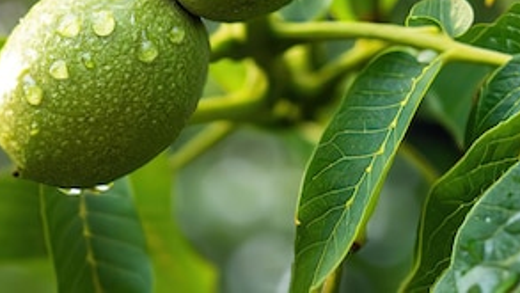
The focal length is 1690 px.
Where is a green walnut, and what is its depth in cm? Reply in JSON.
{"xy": [96, 79], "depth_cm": 34.2}
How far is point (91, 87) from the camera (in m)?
0.341
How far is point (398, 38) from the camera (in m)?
0.368
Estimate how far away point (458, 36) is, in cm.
36.4
